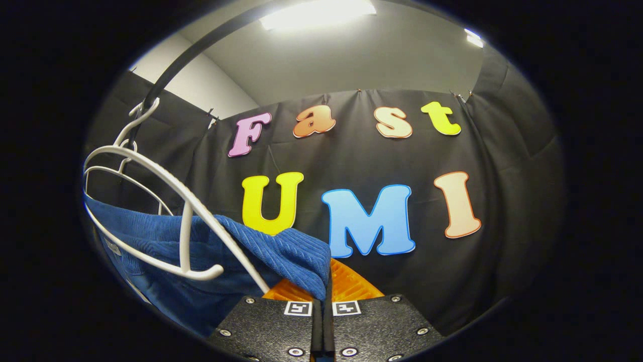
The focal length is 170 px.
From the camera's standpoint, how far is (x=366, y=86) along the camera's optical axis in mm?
1853

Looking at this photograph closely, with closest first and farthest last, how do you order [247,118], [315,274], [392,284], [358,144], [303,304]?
1. [303,304]
2. [315,274]
3. [392,284]
4. [358,144]
5. [247,118]

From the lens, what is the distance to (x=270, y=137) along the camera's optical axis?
0.775 m

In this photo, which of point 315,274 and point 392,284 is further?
point 392,284

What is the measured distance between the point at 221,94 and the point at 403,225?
274.4 cm

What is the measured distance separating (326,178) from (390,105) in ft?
1.795

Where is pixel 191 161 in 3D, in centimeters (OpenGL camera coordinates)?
(-91.7, 18.4, -82.8)

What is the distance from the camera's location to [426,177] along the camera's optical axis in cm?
54.5

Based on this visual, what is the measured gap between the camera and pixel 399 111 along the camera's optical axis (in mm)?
663

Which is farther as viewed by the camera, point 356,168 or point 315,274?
point 356,168

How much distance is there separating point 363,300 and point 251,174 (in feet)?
2.532

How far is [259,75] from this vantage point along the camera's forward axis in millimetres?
1768

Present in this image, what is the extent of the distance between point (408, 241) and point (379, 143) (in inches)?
18.33

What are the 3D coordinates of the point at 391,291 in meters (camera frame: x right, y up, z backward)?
(0.259, -0.455, -0.439)

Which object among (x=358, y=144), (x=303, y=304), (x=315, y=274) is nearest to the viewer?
(x=303, y=304)

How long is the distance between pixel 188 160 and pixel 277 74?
76.10 inches

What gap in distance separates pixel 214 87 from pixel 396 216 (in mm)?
2719

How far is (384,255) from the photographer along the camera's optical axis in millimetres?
506

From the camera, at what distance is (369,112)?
69.5cm

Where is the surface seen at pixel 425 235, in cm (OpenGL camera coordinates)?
(37.5, -20.8, -47.7)

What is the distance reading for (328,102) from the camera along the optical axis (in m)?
0.774

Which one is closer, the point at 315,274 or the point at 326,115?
the point at 315,274

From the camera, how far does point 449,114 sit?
0.571m
